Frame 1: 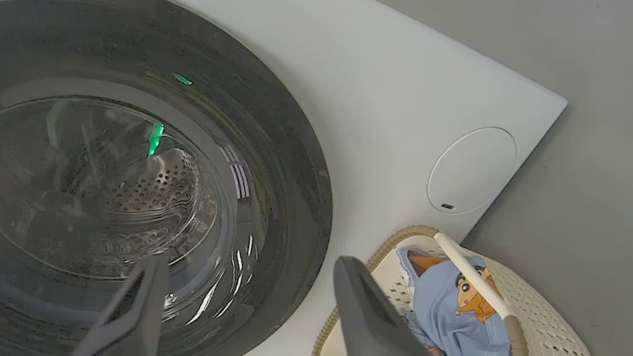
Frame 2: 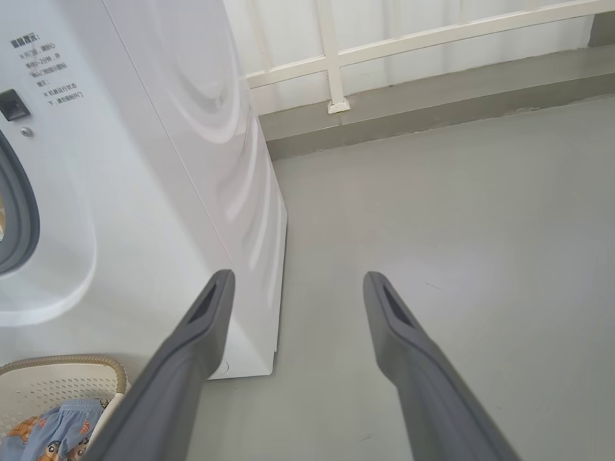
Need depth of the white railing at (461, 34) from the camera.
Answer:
95.7 cm
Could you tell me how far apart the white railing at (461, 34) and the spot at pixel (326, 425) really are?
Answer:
105.6 cm
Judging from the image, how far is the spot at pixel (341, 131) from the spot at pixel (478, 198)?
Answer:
45.8 cm
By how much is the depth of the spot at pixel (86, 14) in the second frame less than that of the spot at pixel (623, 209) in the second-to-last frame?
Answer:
24.4 cm
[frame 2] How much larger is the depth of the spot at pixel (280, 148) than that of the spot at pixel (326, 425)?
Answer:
60.5 cm
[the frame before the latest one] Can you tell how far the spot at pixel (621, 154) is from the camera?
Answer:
47.1 cm
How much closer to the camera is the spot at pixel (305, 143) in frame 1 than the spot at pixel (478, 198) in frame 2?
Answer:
35.0 cm
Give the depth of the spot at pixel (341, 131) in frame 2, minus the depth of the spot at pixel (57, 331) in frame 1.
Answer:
56.7 cm
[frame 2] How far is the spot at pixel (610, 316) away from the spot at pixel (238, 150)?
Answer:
58.4 cm
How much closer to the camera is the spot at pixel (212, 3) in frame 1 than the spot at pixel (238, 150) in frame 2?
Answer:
15.7 cm
